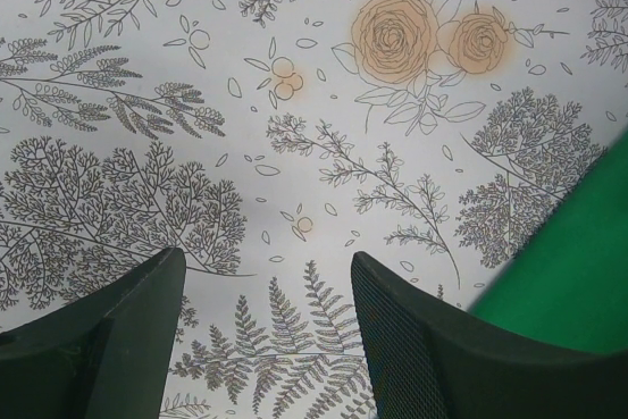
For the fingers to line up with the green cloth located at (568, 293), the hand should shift 16.1 cm to the right.
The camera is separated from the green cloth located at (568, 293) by 23.4 cm.
